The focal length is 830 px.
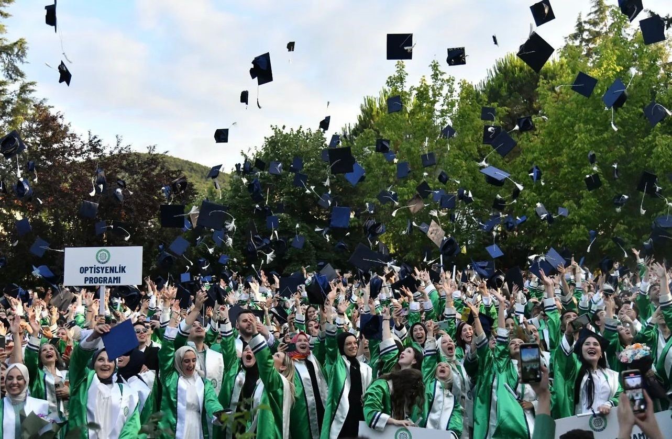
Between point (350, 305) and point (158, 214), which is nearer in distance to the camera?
point (350, 305)

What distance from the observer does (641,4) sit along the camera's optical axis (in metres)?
12.6

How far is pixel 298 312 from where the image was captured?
9508mm

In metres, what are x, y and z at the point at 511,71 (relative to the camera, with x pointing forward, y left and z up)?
(41.97, -8.92, 7.49)

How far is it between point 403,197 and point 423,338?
21.3 metres

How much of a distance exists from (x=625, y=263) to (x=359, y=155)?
11.9m

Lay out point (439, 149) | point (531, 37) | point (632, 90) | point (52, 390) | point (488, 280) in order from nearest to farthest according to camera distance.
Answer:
point (52, 390) → point (531, 37) → point (488, 280) → point (632, 90) → point (439, 149)

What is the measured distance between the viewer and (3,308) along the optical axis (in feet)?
47.3

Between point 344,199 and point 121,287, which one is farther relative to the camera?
point 344,199

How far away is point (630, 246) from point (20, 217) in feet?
68.8

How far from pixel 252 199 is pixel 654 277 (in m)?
24.2

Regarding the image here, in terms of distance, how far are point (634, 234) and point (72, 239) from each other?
60.6ft

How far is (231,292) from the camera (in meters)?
14.9

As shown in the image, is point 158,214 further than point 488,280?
Yes

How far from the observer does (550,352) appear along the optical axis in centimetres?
736

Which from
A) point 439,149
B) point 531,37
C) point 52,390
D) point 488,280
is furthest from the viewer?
point 439,149

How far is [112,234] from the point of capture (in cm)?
2934

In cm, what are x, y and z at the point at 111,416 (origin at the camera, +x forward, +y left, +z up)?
(592, 161, -141)

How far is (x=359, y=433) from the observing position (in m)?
5.48

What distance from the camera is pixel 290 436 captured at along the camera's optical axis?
6.87 meters

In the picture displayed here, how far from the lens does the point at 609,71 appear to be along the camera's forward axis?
2552cm

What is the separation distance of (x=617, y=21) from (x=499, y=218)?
848 cm

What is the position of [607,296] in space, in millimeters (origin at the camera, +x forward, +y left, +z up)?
(9836, -3223, -915)
